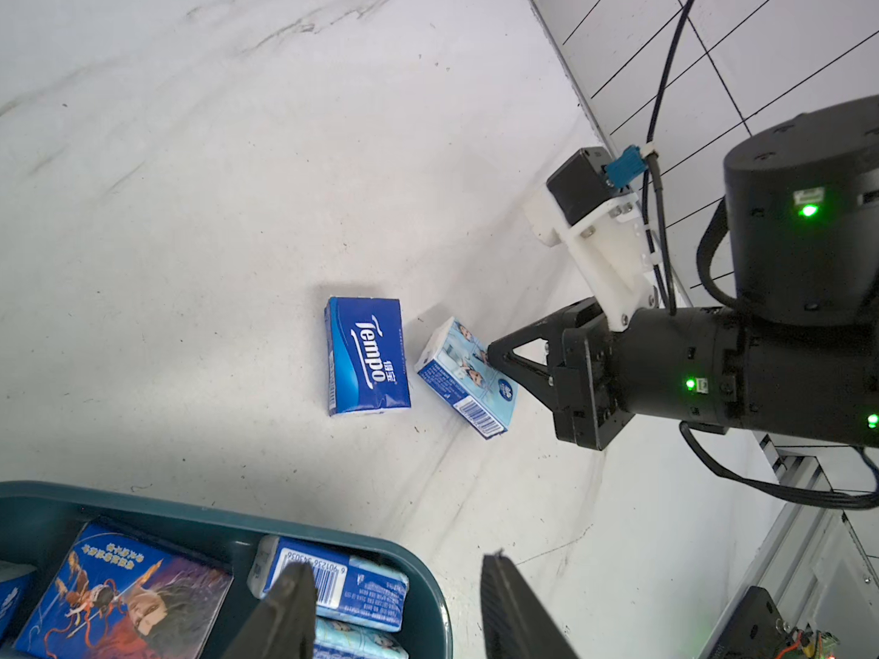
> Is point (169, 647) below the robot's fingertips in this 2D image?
yes
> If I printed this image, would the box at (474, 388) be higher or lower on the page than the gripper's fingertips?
higher
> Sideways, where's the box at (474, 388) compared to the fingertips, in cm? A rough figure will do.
6 right
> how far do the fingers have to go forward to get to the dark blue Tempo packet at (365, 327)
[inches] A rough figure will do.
7
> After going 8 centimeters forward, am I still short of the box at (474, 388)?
yes
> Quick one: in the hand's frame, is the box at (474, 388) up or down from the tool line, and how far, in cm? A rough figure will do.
7 down
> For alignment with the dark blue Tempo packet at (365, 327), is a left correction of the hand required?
yes
